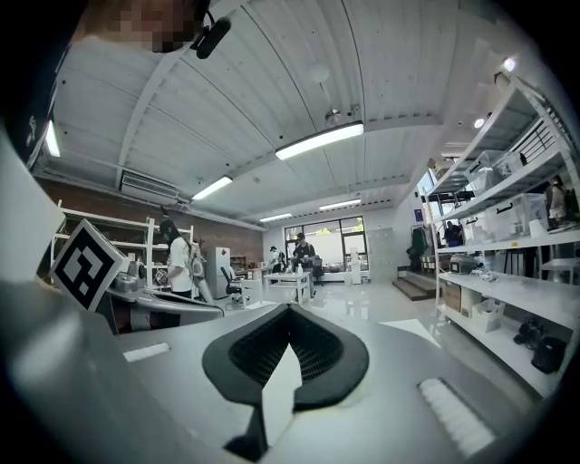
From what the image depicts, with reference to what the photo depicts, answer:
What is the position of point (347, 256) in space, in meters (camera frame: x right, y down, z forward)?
(2.081, 0.764, 4.710)

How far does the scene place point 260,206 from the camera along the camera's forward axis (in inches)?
170.17

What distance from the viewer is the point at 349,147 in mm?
2004

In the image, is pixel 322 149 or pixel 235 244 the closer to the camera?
pixel 322 149

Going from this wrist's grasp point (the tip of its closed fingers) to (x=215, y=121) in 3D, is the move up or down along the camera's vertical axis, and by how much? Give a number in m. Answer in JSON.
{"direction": "up", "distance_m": 1.534}

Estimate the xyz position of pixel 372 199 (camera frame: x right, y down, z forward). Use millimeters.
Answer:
(2818, -1207, 4227)

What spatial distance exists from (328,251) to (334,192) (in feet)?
7.694

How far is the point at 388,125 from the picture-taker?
1333mm

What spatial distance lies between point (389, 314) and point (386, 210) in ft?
12.268

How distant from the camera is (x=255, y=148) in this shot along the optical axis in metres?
1.960

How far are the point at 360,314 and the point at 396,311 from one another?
66.1 centimetres

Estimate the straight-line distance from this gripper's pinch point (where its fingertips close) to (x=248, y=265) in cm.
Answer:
540.1

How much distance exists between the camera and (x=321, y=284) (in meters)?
4.898

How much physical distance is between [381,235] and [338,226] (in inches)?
60.59

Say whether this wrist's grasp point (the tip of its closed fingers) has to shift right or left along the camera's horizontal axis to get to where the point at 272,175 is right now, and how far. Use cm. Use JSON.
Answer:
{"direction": "left", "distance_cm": 36.5}

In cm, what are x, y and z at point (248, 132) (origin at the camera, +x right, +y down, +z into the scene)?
(-58.6, -145.7, 164.6)

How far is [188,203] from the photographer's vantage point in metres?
3.035

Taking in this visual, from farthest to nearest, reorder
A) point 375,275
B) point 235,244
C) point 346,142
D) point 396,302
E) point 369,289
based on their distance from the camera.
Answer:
point 235,244 > point 375,275 > point 369,289 > point 396,302 > point 346,142

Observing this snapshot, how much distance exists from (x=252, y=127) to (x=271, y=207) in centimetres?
271.6

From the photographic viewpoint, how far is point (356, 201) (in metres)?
3.447

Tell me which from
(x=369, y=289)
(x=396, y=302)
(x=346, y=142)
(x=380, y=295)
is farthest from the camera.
(x=369, y=289)

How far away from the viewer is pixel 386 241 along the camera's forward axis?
4007 millimetres

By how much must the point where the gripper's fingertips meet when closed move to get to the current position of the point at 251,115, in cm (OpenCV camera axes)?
(-47.9, -156.5, 127.2)

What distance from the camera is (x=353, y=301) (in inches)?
112.05

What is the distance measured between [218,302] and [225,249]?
1536 mm

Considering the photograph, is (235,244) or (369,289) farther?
(235,244)
